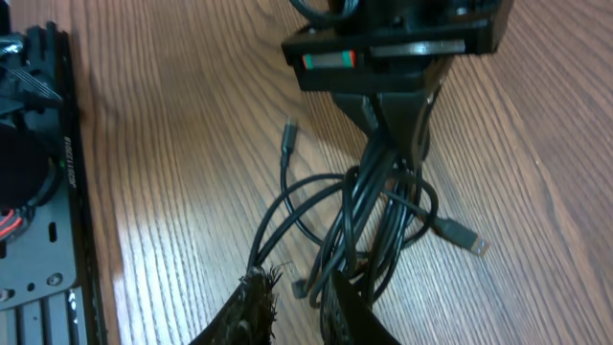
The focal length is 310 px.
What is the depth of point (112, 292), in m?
0.249
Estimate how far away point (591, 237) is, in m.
0.226
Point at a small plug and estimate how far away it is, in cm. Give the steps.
Position in the image: (450, 229)
Edges: (435, 223), (486, 248)
Span in the image = sqrt((486 - 435)**2 + (248 - 223)**2) = 57 px
True span ~ 4.3 cm
Distance = focal length * true span / span in the image = 310 * 4.3 / 57 = 23.4 cm
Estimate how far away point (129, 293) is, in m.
0.247
